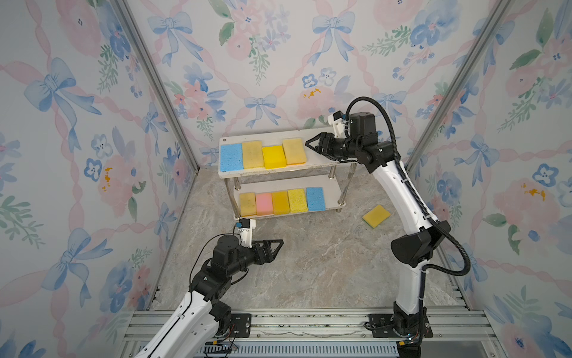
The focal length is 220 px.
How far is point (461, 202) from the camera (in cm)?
89.7
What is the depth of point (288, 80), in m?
0.913
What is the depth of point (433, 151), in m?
1.071
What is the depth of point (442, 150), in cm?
101.1
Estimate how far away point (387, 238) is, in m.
0.967
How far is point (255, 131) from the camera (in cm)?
107.9
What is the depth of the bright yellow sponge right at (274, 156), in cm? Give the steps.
Edges: (263, 158), (285, 155)
True size ≈ 7.4 cm
Apparent size = √((285 − 263)² + (158 − 155)²) = 22 px
Depth = focal length × true size / apparent size = 220 × 7.4 / 22 = 74.0 cm
